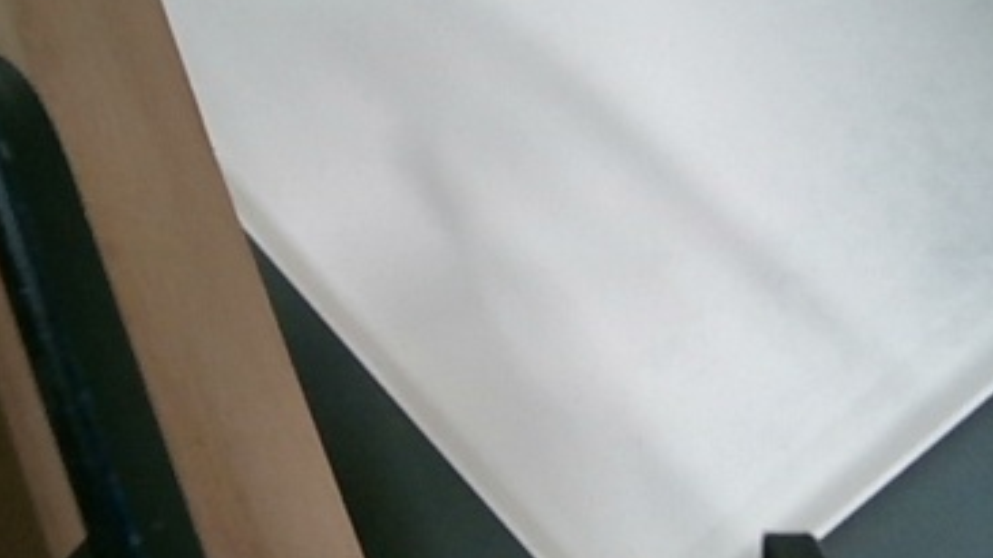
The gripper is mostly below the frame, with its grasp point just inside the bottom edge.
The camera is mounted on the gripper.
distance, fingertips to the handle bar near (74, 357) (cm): 6.3
